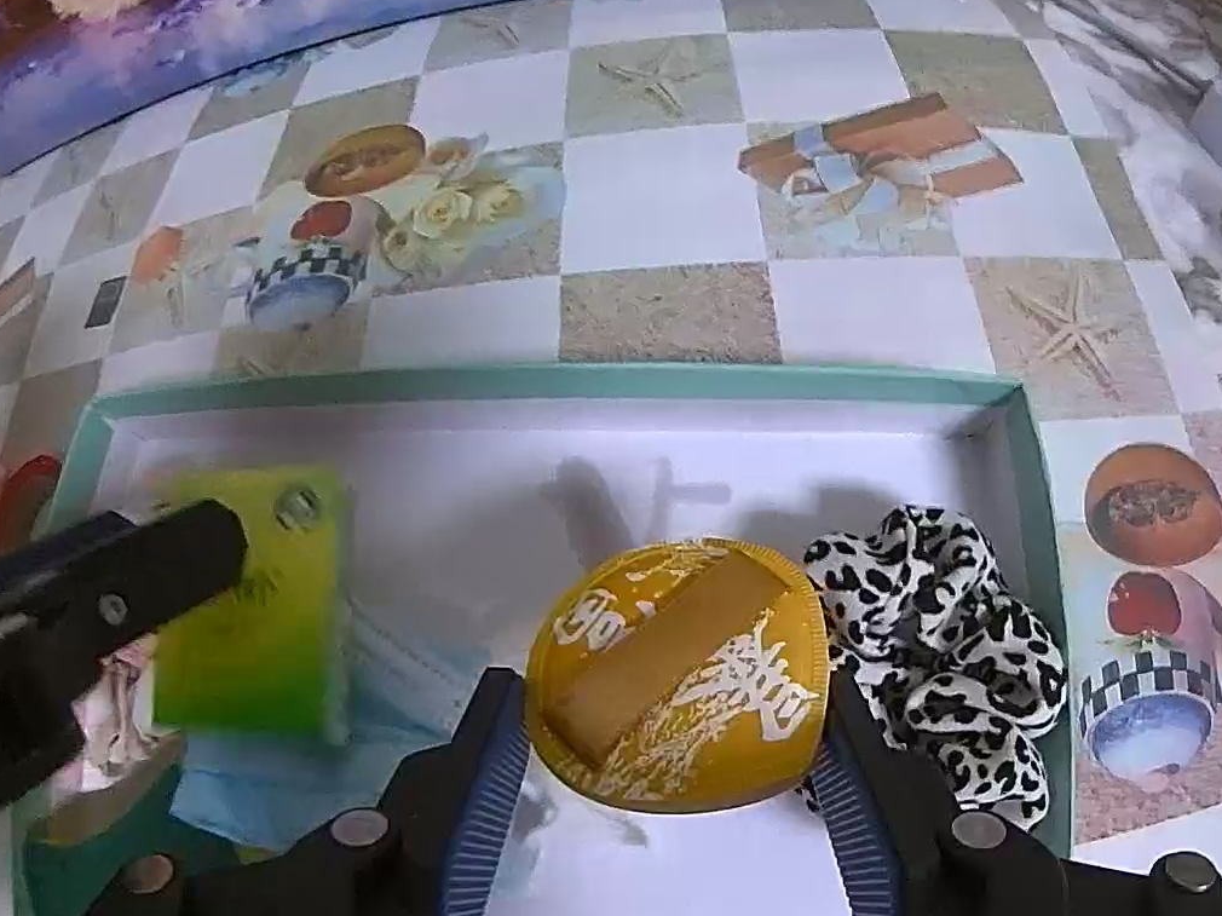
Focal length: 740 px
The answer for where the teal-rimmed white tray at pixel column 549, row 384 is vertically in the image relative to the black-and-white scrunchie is up.
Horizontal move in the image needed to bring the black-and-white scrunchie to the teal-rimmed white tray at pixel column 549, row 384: left.
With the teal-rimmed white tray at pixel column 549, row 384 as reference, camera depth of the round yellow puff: closer.
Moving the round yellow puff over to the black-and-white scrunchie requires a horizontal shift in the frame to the right.
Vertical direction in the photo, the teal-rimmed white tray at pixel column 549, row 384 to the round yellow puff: down.
